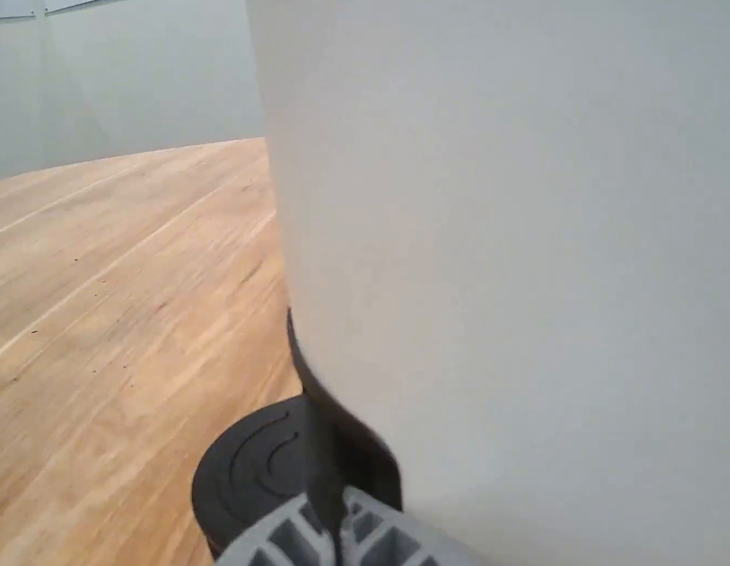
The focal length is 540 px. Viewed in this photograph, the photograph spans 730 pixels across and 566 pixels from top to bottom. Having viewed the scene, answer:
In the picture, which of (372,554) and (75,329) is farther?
(75,329)

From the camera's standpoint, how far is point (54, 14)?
242.0 cm

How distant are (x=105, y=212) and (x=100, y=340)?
0.286 metres

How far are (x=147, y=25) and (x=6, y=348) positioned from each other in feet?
8.770

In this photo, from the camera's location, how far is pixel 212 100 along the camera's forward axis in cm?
260.5

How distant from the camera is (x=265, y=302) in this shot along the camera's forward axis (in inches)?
10.63

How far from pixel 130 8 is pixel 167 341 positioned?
2.747 meters

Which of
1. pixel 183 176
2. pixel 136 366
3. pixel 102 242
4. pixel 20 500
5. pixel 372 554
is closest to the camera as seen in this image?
pixel 372 554

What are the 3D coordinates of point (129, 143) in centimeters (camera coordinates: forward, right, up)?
(268.2, -119.2, 72.6)

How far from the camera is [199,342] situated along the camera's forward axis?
23.6cm

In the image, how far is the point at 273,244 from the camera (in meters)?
0.353

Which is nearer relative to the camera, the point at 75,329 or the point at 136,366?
the point at 136,366

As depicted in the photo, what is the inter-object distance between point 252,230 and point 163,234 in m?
0.071

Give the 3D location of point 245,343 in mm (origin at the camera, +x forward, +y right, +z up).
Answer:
(232, -53, -25)

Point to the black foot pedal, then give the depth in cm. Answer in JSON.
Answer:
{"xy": [253, 471], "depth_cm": 13.8}

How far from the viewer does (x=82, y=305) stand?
0.291 metres

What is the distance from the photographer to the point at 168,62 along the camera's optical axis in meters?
2.528

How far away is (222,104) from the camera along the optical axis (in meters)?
2.612
